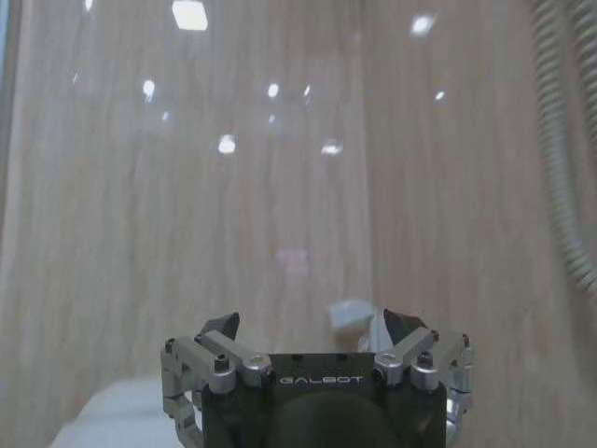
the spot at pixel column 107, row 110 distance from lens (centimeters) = 80.7
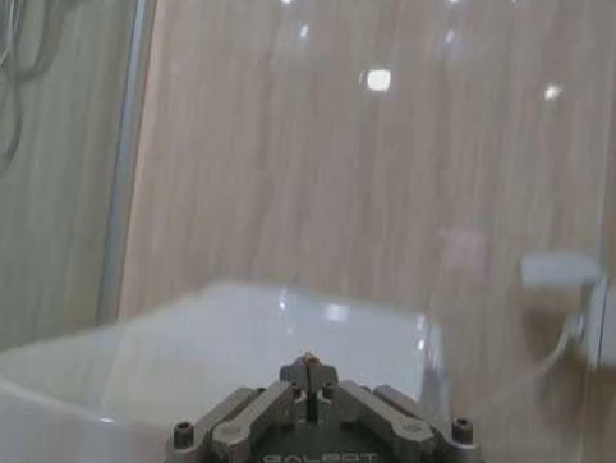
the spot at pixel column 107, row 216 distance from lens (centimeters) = 102.3
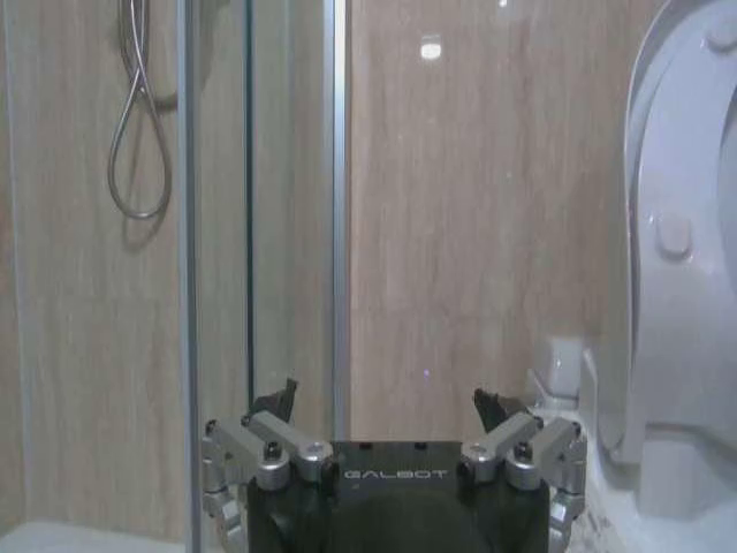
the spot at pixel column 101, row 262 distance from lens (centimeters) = 92.1
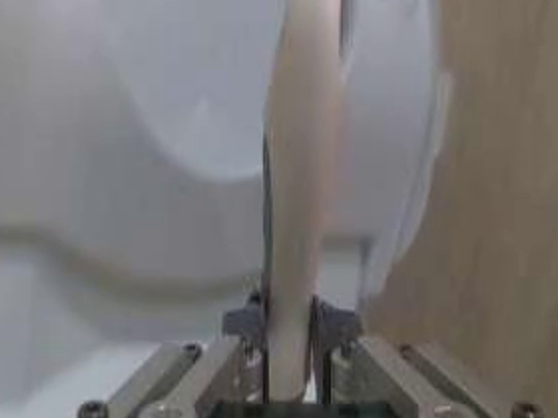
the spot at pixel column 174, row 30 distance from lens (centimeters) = 46.4
